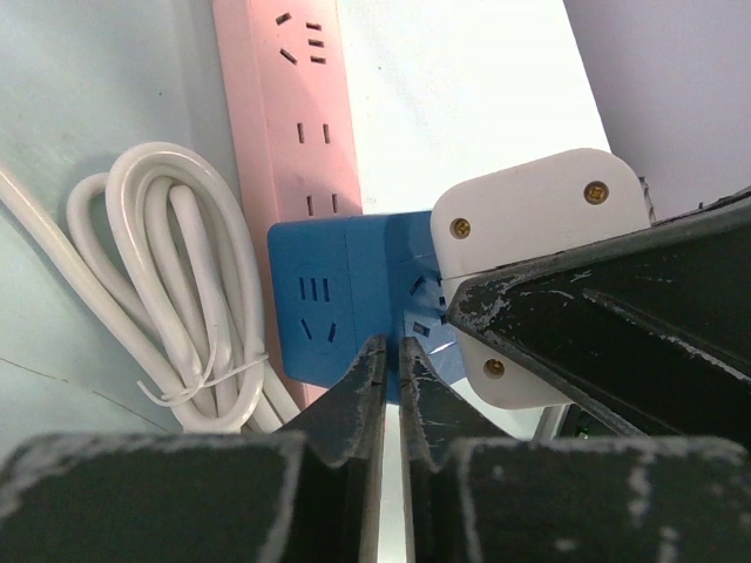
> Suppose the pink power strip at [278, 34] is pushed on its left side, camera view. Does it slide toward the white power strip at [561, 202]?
yes
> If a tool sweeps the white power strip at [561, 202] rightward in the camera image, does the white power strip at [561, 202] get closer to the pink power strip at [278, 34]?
no
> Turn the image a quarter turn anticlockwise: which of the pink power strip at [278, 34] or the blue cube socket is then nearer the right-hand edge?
the blue cube socket
